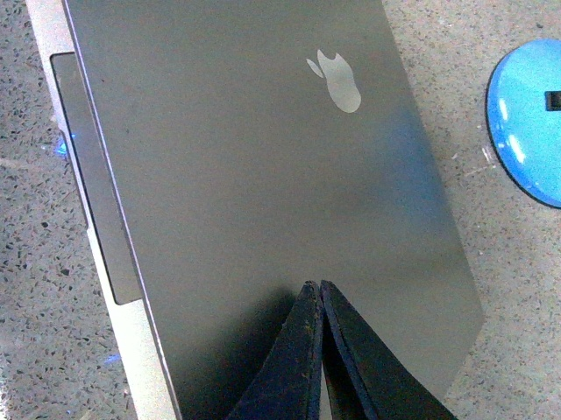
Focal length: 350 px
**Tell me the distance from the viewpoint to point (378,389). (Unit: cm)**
6.2 centimeters from the camera.

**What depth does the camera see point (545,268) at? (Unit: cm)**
Approximately 26.3 centimeters.

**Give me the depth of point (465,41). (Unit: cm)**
Maybe 27.3 centimeters.

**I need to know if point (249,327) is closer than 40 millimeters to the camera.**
no

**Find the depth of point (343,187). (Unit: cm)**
The camera is 13.4 centimeters from point (343,187).

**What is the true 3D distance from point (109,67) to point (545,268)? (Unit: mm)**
approx 311 millimeters

